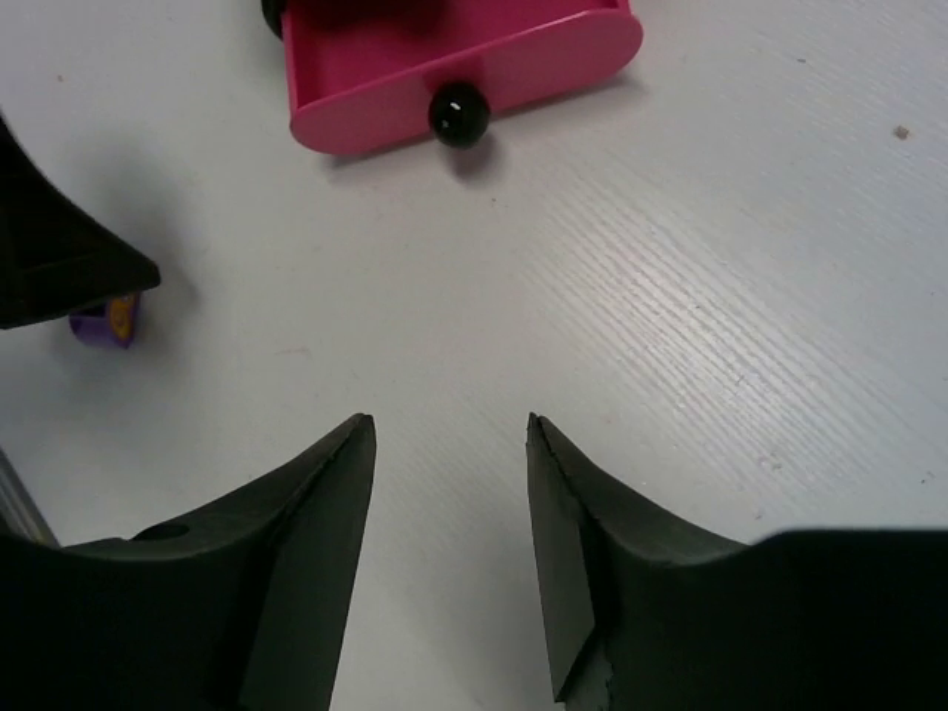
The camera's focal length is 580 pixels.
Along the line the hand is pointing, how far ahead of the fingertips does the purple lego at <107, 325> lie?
around 6.3 in
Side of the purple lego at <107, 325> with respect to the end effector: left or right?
left
